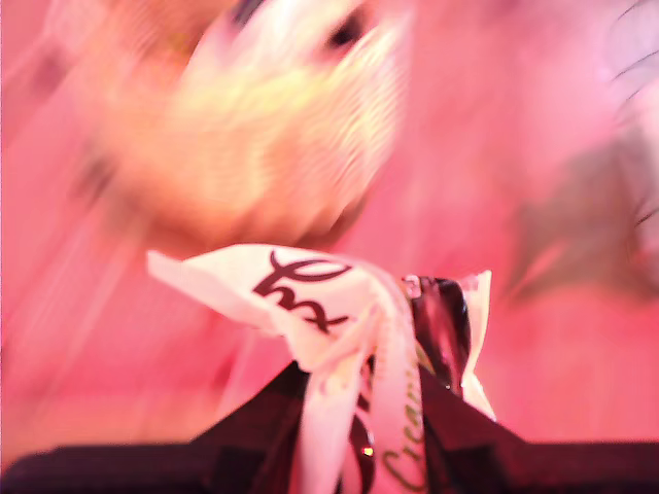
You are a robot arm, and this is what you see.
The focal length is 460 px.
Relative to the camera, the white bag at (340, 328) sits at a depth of 10.7 cm.
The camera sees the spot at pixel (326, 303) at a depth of 10.7 cm.
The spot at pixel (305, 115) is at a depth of 23.5 cm.
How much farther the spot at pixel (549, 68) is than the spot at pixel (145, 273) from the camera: 15.5 cm.
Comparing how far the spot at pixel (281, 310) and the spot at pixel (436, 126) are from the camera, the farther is the spot at pixel (436, 126).
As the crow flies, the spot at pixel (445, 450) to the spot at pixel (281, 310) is 4.6 cm.
